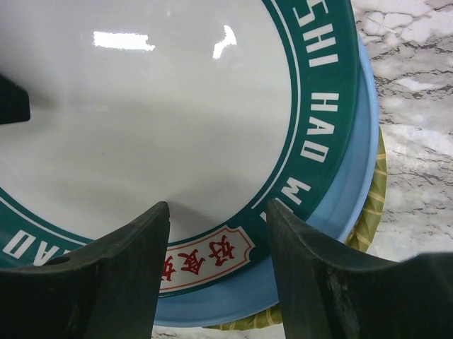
how far is the round woven yellow dish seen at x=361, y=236 away from the gripper tips
[centimeters] Answer in a sentence. Right now, the round woven yellow dish is 7.6 cm from the gripper tips.
In this picture, the blue plate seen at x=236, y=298 is left of the gripper or right? Answer in a sentence. Aligning the TCP with the blue plate requires a shift to the right.
